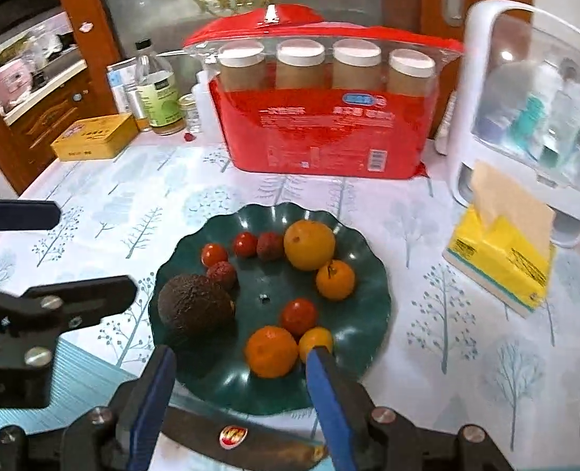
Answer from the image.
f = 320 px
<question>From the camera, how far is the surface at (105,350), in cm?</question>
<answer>Approximately 28.7cm</answer>
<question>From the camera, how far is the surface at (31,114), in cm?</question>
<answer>Approximately 101.4cm</answer>
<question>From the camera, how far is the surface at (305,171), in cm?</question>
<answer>Approximately 45.5cm</answer>
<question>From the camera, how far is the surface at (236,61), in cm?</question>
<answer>Approximately 32.6cm</answer>
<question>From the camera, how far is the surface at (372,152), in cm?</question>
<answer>Approximately 41.0cm</answer>
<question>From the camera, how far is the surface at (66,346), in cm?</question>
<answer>Approximately 28.7cm</answer>
